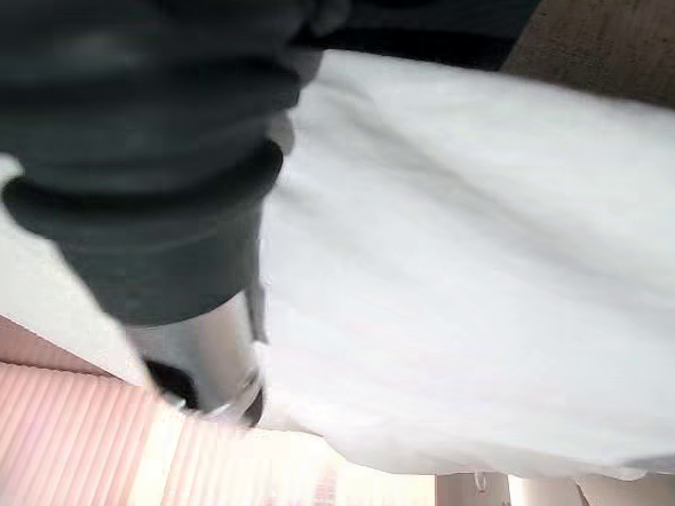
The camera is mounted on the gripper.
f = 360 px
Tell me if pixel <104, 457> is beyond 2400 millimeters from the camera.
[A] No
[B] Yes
[A]
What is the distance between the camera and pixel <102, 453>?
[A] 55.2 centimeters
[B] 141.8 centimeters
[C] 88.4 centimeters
[B]
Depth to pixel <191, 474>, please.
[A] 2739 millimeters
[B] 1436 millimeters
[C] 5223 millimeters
[B]
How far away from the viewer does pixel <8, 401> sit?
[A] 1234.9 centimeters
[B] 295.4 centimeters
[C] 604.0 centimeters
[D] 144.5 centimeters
[D]
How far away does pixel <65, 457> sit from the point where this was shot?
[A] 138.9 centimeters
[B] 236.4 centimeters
[A]
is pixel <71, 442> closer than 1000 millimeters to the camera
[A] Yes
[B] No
[B]
